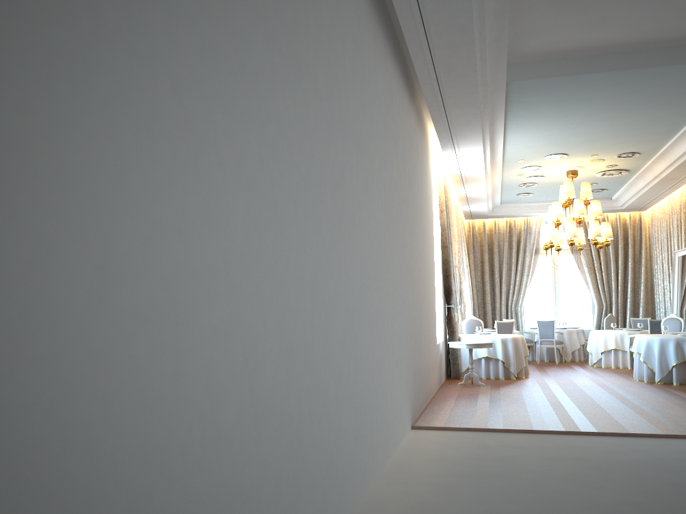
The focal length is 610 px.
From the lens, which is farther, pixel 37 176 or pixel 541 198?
pixel 541 198

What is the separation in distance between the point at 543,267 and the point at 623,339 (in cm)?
1062

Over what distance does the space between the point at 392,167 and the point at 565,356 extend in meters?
11.2

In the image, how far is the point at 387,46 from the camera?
6382 millimetres

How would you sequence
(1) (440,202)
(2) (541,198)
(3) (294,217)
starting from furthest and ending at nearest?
(2) (541,198), (1) (440,202), (3) (294,217)

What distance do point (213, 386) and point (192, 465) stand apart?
288 mm

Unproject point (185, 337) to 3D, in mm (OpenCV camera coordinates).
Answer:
(-522, 265, 2008)

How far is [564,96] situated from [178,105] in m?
7.70

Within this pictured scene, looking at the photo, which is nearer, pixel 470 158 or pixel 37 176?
pixel 37 176

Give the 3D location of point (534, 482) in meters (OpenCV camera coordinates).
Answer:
(1.53, 1.80, 4.86)

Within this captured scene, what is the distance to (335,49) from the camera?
4165mm

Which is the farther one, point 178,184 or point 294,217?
point 294,217

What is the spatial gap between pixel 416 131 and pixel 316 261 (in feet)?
18.3

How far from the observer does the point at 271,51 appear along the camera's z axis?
2.91 metres

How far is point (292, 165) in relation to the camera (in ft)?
10.4

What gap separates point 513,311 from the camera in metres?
17.5

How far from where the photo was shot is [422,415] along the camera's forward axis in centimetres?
785

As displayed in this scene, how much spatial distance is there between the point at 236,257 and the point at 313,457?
146 cm

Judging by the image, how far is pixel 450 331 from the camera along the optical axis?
12213 mm

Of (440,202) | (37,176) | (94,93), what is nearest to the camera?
(37,176)

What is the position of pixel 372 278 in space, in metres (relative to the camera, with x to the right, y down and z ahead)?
(0.25, 0.18, 5.15)

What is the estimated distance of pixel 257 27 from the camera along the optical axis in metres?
2.75

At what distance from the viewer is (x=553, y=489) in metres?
4.66
